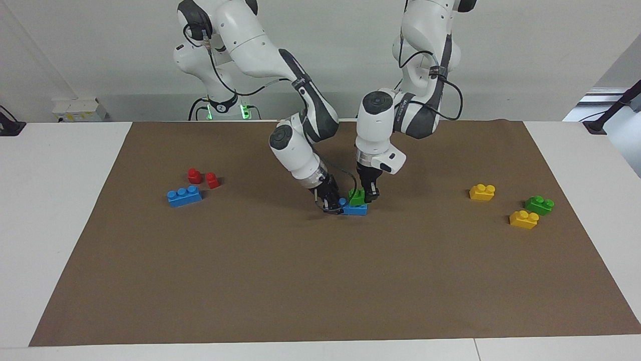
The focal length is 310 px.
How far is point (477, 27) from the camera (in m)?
1.616
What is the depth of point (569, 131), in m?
1.247
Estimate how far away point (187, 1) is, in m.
0.770
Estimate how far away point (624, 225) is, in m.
1.003
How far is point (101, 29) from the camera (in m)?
1.536
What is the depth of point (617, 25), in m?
1.637
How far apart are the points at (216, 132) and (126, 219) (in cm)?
43.8
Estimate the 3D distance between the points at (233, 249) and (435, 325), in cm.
59.9
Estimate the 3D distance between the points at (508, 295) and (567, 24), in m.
1.576
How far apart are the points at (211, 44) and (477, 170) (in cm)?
101.6
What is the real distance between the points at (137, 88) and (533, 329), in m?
2.143
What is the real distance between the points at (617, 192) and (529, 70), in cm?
106.5
